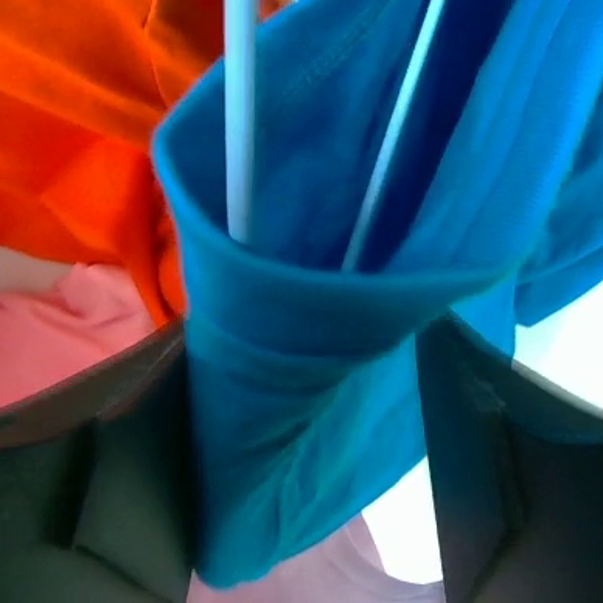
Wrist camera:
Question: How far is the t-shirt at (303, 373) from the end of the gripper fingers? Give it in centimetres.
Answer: 4.2

